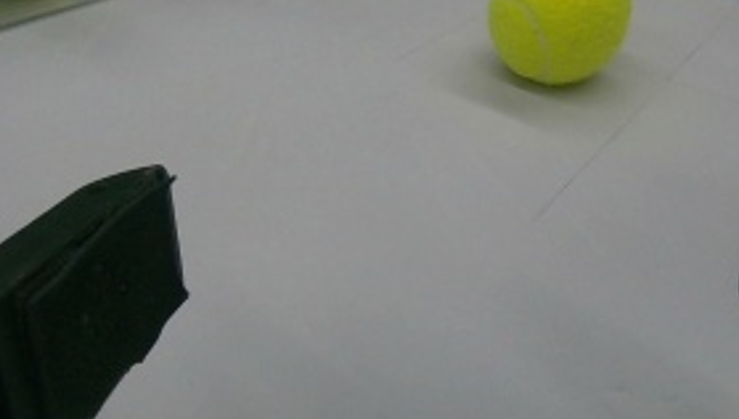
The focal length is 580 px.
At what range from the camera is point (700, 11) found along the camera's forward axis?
0.34 metres

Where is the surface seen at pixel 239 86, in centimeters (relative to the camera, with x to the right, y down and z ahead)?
(-6.4, -6.1, 28.7)

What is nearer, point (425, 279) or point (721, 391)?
point (721, 391)

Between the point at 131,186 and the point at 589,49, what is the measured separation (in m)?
0.22

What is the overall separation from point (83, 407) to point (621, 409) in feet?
0.43

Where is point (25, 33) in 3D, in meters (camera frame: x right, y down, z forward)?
(-0.200, -0.103, 0.343)

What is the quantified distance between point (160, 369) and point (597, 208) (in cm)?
15.4

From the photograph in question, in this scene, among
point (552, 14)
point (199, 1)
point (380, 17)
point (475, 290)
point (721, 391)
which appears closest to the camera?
point (721, 391)

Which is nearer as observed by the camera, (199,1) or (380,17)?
(380,17)

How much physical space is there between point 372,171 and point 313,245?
0.149ft

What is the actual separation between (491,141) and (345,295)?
0.10m

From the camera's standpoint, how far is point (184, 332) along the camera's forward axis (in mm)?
176

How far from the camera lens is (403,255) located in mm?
195

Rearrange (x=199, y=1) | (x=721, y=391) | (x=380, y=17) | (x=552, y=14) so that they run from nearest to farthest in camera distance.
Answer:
(x=721, y=391) → (x=552, y=14) → (x=380, y=17) → (x=199, y=1)

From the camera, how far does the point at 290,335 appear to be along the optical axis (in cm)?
17.4

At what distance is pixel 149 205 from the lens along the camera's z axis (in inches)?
3.13

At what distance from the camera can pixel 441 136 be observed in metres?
0.25

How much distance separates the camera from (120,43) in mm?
327

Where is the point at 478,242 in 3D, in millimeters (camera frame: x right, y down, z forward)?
(38, 11, 198)

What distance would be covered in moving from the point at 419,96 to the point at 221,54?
11.7 centimetres

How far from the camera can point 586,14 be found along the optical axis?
23.4 centimetres

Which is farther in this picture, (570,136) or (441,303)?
(570,136)

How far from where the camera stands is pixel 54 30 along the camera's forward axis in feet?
1.13
